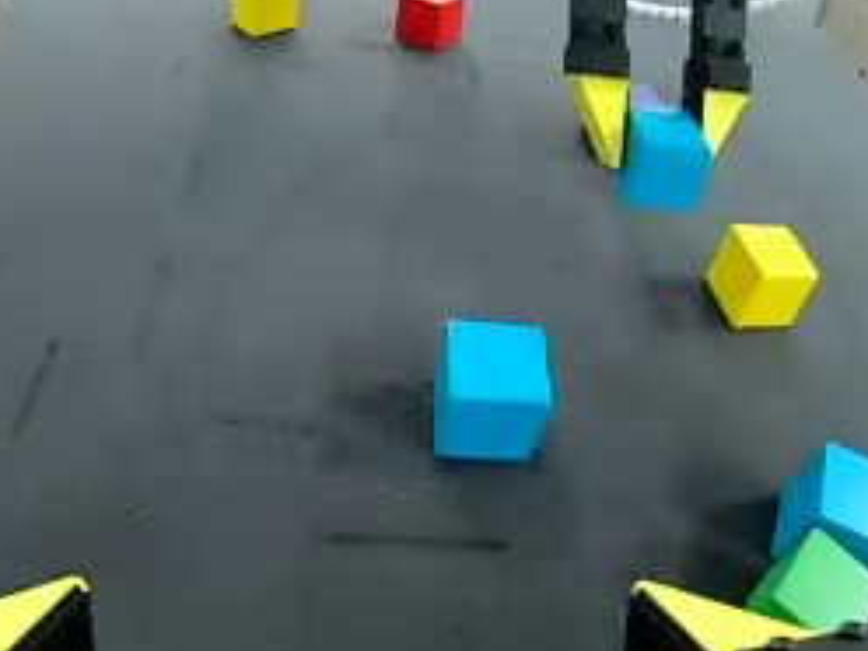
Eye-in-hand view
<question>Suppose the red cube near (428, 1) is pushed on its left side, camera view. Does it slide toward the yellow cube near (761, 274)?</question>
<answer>Yes.</answer>
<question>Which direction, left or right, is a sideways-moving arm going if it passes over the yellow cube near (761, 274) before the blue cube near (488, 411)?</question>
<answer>Left.</answer>
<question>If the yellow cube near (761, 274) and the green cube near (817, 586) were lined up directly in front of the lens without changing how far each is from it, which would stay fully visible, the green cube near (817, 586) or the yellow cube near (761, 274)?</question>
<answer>The green cube.</answer>
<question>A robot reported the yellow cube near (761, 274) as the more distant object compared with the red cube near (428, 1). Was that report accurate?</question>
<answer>No.</answer>
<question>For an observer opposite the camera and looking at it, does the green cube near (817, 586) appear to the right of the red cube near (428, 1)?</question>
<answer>No.</answer>
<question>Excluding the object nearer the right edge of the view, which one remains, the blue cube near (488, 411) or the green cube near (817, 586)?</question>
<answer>The blue cube.</answer>
